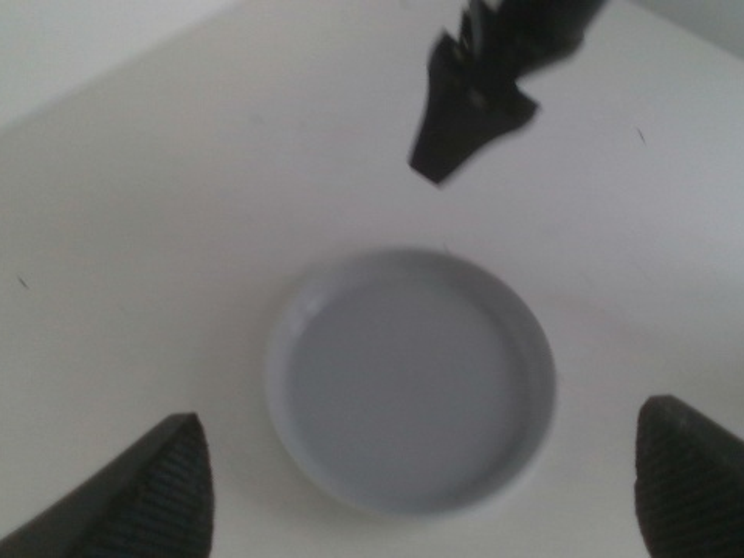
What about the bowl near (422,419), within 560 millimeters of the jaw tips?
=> yes
